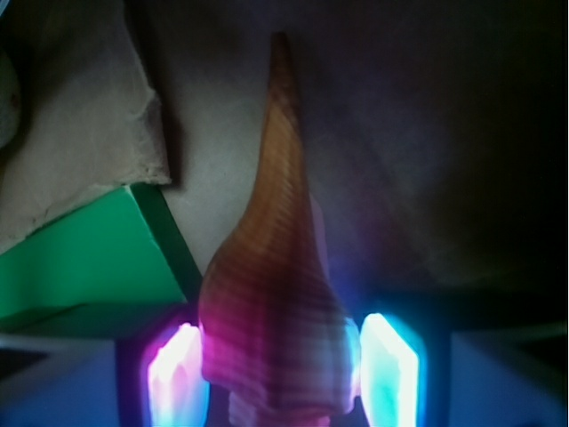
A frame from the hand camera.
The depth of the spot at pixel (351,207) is 7.1cm.
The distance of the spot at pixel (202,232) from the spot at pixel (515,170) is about 8.0cm.
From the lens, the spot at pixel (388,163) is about 6.9cm away.
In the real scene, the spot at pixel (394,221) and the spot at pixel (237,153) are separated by 4.2cm, point to point.
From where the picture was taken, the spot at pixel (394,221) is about 7.0cm away.
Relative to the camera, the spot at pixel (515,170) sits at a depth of 6.8cm.
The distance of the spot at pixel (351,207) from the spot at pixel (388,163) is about 1.4cm.
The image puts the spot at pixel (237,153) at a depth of 7.4cm.
